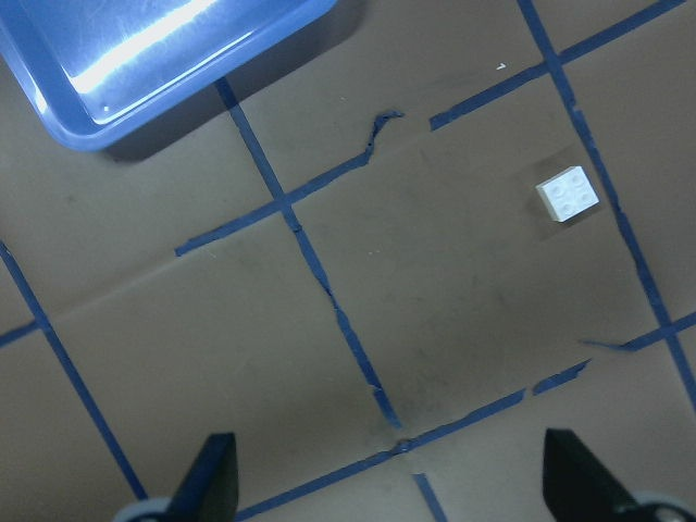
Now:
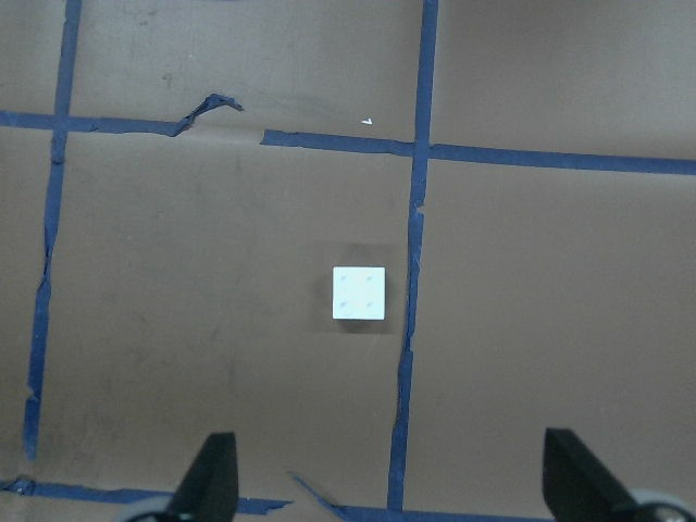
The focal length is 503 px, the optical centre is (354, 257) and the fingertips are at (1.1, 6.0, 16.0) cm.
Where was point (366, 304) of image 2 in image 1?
[581, 198]
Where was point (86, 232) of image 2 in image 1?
[346, 264]
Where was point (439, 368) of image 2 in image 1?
[648, 214]
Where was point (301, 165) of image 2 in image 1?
[470, 128]
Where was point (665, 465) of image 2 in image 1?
out of view
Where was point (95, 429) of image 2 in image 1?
[430, 385]
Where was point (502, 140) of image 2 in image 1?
[609, 21]
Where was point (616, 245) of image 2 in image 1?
out of view
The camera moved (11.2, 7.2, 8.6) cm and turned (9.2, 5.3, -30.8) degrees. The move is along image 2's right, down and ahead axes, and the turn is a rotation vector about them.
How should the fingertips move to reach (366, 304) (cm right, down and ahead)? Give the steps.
In image 1: (581, 198)
Lens distortion: small
Without the rotation = (581, 198) rotated by (-9.2, -5.3, 30.8) degrees = (509, 385)
Shift in x = 509 - 366 = 143 px
Pixels from centre = 509 - 354 = 155 px
Depth = (focal length × move right - pixels from centre × move ahead) / shift = (503 × 11.2 - 155 × 8.6) / 143 = (5633.6 - 1333) / 143 = 4300.6 / 143 = 30.1 cm
Right of the camera = (x - centre x) × depth / focal length = (366 - 354) × 30.1 / 503 = 0.7 cm
Down from the camera = (y - centre y) × depth / focal length = (304 - 257) × 30.1 / 503 = 2.8 cm
Offset = (right, down, depth) - fingertips = (0.7, 2.8, 30.1) - (1.1, 6.0, 16.0) = (-0.4, -3.2, 14.1) cm
If I closed now, would that point be between the fingertips? no
